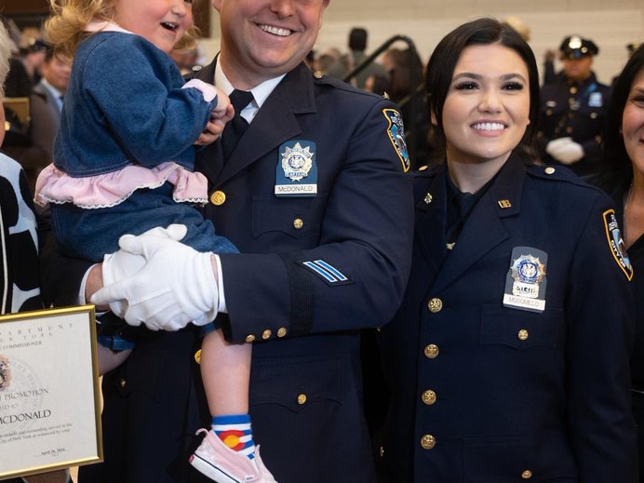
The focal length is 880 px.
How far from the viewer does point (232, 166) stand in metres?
1.77

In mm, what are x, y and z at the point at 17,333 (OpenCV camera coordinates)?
(-497, 150, 1418)

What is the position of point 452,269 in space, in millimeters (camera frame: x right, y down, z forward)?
(281, 59, 1915)

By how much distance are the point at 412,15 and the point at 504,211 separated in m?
9.98

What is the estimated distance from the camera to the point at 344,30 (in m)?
11.9

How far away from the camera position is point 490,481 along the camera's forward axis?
1.88 m

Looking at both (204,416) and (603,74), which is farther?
(603,74)

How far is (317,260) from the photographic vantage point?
1.60 meters

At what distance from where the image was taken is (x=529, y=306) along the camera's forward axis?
1879 millimetres

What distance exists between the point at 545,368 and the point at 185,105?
36.7 inches

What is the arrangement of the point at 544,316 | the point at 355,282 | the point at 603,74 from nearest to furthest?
the point at 355,282 < the point at 544,316 < the point at 603,74

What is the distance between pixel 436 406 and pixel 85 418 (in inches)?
30.4

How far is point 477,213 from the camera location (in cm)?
194

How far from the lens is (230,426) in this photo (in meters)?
1.64

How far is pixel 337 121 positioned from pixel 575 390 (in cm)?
76

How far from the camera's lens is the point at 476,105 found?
192cm

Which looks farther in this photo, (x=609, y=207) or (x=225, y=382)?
(x=609, y=207)

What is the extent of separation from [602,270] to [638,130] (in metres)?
0.44

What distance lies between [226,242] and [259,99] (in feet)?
1.09

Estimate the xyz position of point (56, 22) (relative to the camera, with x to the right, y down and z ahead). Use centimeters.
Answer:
(-60, -49, 194)

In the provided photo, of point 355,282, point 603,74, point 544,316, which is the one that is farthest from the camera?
point 603,74

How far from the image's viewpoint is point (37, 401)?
145cm
